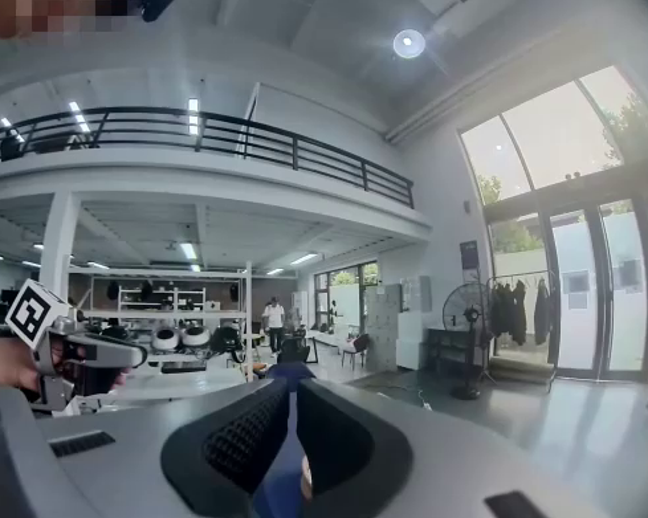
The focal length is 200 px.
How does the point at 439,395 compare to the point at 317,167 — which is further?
the point at 317,167

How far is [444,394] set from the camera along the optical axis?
2232 millimetres

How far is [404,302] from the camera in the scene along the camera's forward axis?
12.578ft

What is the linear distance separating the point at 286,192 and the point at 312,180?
380mm

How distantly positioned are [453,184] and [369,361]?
409.2cm

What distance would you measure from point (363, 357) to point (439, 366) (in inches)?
76.38

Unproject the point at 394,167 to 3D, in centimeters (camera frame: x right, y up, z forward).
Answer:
(158.5, 203.2, 425.9)

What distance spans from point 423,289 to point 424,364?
139.7 centimetres

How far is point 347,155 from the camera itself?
131.69 inches

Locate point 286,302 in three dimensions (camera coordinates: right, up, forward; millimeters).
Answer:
(-1137, -1356, 5996)

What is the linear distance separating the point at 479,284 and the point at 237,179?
377.4 cm

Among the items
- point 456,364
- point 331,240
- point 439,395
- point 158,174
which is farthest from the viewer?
point 331,240

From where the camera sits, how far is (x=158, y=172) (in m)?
1.588

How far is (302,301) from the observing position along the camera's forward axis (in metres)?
5.901

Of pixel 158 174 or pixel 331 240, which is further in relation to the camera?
pixel 331 240

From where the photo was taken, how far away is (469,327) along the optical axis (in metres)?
2.340

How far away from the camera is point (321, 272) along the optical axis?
6160mm

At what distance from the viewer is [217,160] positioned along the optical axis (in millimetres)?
1872

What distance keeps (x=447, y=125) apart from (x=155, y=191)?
5152 millimetres

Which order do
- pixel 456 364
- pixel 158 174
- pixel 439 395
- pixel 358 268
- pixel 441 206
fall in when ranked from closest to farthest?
pixel 158 174 → pixel 439 395 → pixel 456 364 → pixel 441 206 → pixel 358 268

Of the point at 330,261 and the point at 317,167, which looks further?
the point at 330,261

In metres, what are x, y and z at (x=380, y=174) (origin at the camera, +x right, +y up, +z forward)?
(1.146, 1.677, 3.841)

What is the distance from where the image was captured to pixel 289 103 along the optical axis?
124.52 inches
